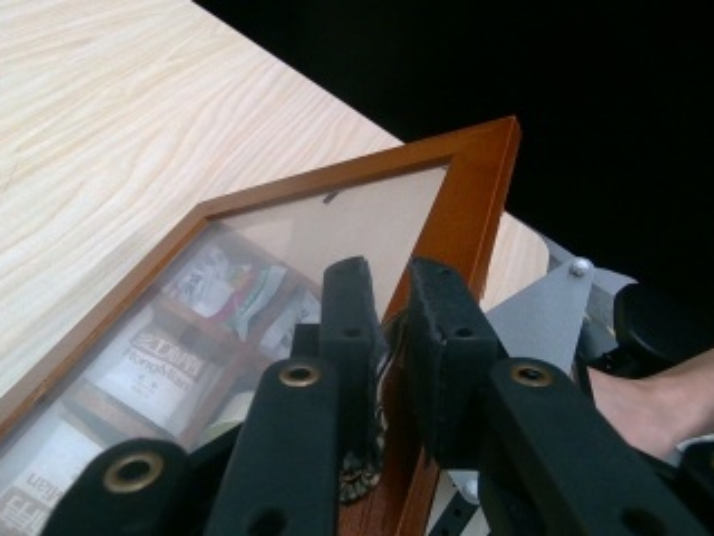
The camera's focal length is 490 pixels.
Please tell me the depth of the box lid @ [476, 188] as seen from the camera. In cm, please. roughly 18.1 cm
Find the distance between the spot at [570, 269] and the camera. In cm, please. roughly 17.3 cm
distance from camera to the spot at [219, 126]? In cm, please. roughly 43.0 cm
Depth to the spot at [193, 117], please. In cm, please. roughly 42.2 cm
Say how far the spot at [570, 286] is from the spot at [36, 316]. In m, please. roughly 0.280 m
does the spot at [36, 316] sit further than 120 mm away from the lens yep
